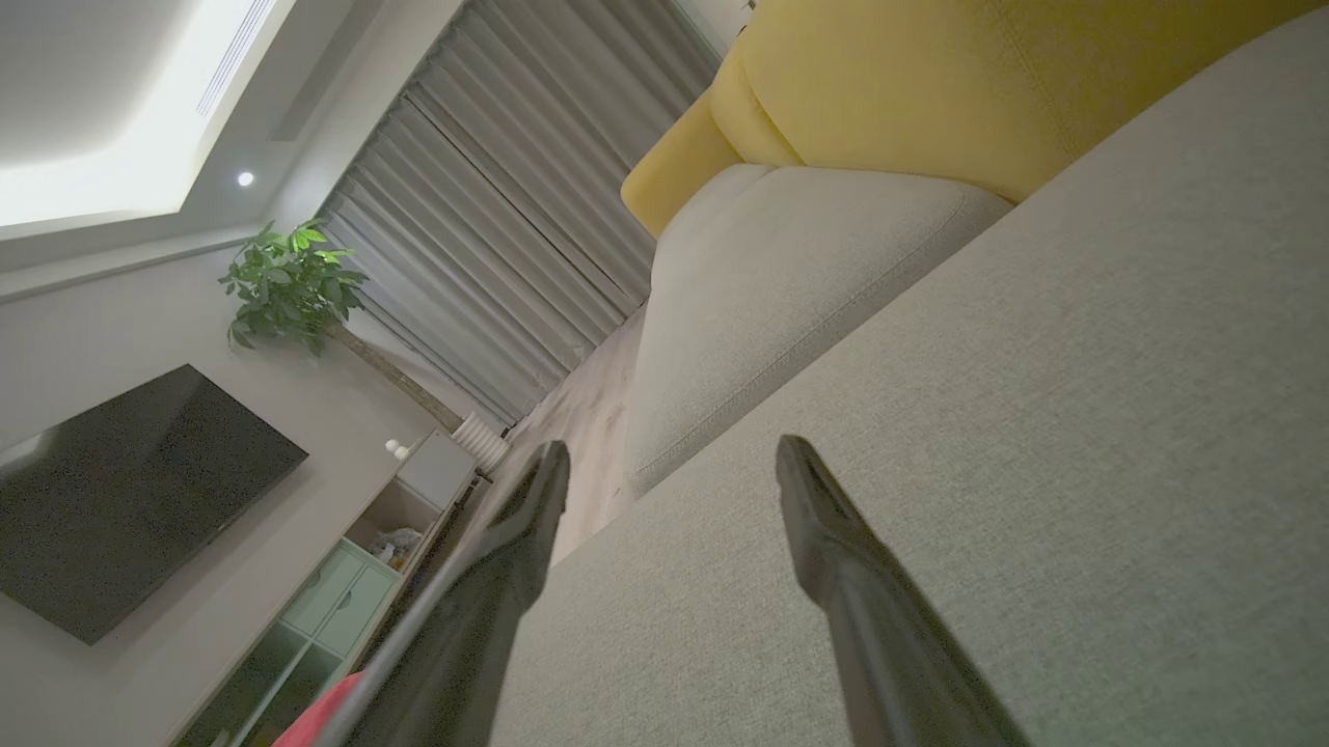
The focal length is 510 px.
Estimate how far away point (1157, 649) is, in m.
0.141
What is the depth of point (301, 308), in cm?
296.1
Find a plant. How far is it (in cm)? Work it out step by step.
Position in the image: (293, 283)
Opposite edges: (240, 345), (324, 250)
Apparent size = sqrt((324 - 240)^2 + (345 - 250)^2) = 127 px
Actual size ≈ 71.5 cm
Depth = focal length * actual size / apparent size = 510 * 71.5 / 127 = 287.1 cm
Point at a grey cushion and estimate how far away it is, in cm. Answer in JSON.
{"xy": [1063, 418], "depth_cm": 21.0}
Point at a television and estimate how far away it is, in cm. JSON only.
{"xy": [131, 480], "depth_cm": 196.1}
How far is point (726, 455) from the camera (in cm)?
41.5
